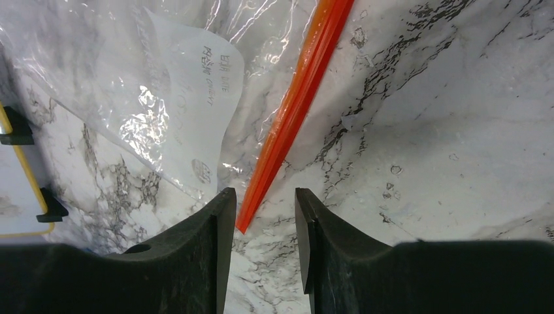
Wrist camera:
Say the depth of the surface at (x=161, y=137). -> 24.1 centimeters
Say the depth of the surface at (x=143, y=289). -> 5.1 centimeters
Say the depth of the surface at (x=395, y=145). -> 15.0 centimeters
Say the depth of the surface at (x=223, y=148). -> 21.2 centimeters
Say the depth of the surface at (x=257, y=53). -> 16.1 centimeters
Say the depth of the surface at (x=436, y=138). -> 13.8 centimeters
